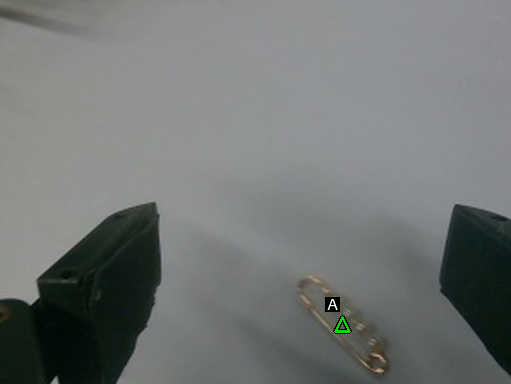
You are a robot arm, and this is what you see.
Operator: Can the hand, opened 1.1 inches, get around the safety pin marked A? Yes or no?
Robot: yes
